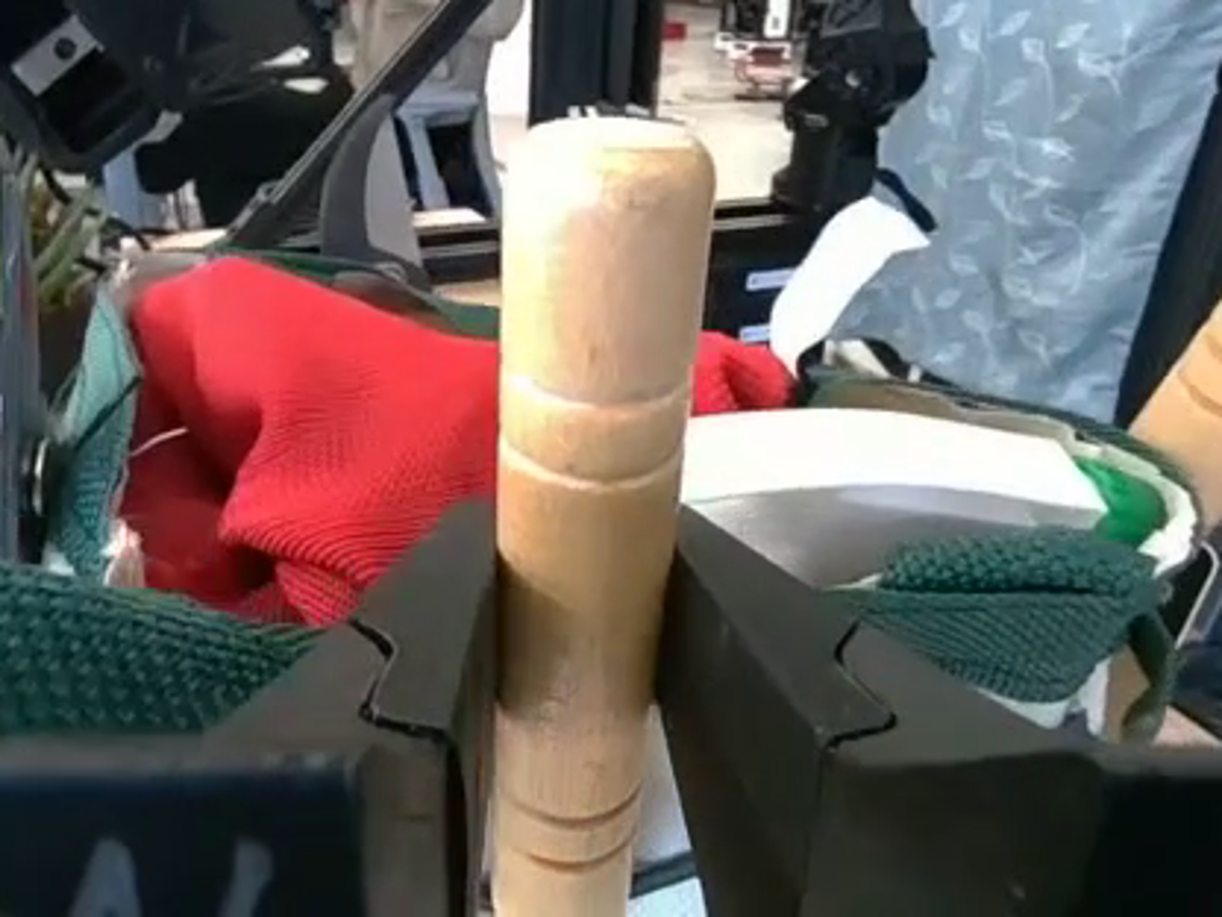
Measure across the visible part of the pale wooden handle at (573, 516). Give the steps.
Real size ≈ 1.6 cm
Edge pixels: (496, 515), (673, 519)
Size in the image = sqrt((673 - 496)^2 + (519 - 515)^2) = 177 px
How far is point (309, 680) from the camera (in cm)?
6.6
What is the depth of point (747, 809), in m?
0.077
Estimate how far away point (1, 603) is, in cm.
9.1
